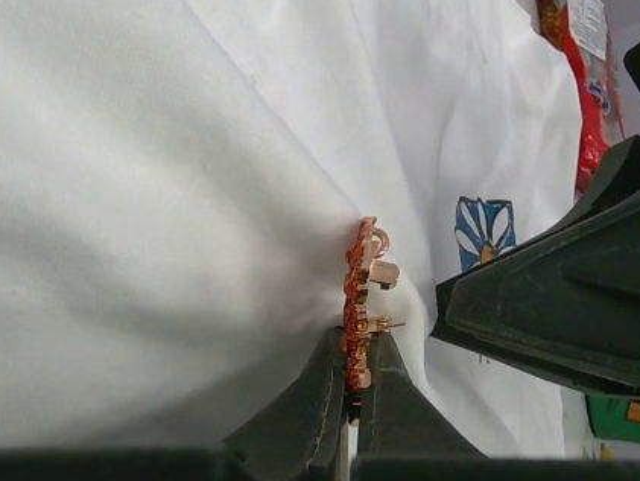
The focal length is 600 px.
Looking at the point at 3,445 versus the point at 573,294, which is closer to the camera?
the point at 3,445

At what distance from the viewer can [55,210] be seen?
0.342 feet

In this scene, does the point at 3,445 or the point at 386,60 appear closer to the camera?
the point at 3,445

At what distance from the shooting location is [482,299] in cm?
15.6

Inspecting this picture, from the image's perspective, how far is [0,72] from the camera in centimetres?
10.0

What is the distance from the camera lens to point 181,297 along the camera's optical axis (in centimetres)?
12.0

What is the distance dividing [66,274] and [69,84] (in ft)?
0.11

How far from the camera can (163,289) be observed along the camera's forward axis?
0.12 metres

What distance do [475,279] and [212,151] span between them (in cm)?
7.7

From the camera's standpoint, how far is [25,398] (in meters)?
0.10

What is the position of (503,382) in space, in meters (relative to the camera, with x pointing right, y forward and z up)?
(0.099, 0.309, -0.077)

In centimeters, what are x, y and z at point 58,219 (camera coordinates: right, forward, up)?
(-4.3, 10.4, 0.3)

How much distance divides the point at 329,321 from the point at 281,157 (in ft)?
0.14

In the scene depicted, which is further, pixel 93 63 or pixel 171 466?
pixel 93 63

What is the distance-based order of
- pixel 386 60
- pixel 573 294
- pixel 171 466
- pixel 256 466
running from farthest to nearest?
pixel 386 60
pixel 573 294
pixel 256 466
pixel 171 466

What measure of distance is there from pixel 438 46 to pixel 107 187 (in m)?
0.21

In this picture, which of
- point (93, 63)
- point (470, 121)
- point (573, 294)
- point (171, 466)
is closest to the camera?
point (171, 466)

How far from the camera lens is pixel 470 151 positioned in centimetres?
30.9

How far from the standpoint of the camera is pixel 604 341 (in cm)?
15.8

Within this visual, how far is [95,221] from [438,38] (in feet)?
0.71

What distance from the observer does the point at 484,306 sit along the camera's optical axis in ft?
0.51

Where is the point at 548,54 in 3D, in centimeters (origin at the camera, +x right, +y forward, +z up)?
(17.4, 44.3, 14.2)
